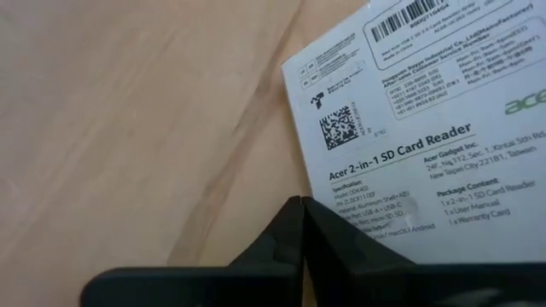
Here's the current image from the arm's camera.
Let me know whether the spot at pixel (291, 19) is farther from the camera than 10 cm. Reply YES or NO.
YES

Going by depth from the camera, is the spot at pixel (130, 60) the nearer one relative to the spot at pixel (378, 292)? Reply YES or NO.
NO

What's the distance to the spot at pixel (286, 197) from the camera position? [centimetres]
11.7

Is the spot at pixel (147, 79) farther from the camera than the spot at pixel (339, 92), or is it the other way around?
spot at pixel (147, 79)

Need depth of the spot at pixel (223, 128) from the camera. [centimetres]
12.3

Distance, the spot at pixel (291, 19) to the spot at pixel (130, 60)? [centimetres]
8.8

